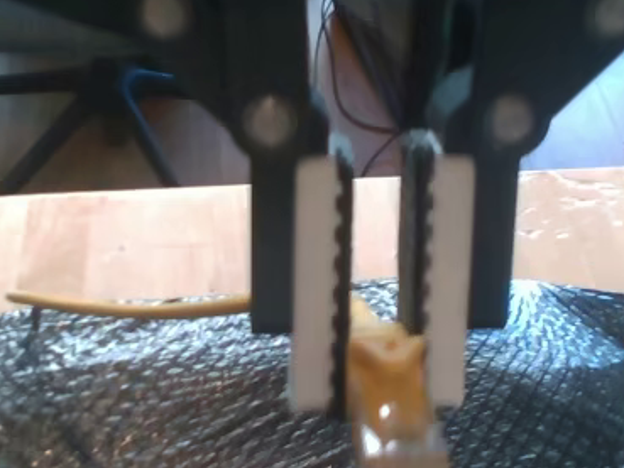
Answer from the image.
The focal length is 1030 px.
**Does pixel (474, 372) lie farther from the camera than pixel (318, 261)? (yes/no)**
yes

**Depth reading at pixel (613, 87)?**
The z-distance from the camera to pixel (613, 87) is 2.056 metres.

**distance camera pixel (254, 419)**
Seen from the camera, pixel (254, 419) lies at a depth of 0.506 metres.

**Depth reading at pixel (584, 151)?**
The estimated depth of pixel (584, 151) from the camera is 1.922 metres.

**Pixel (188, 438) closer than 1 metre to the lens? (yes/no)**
yes

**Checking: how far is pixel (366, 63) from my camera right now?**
The camera sees pixel (366, 63) at a depth of 2.020 metres.

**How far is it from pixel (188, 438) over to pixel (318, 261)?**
Straight-line distance, pixel (188, 438) to pixel (318, 261): 0.350 metres.

